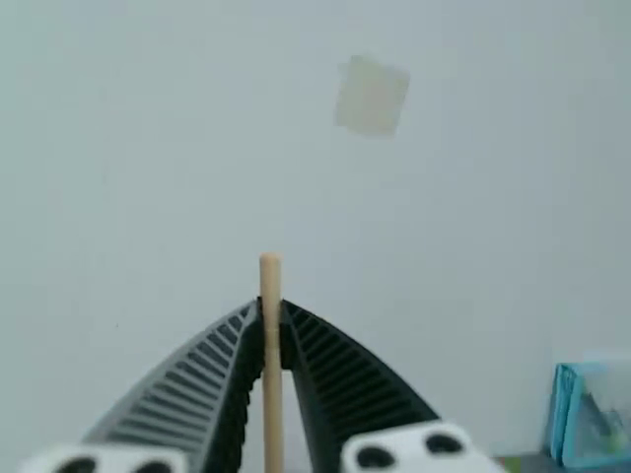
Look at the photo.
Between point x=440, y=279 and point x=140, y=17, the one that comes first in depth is point x=140, y=17.
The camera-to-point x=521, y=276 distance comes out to 45 centimeters.
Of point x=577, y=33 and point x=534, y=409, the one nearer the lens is point x=577, y=33.
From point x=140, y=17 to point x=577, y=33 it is 36 centimeters.
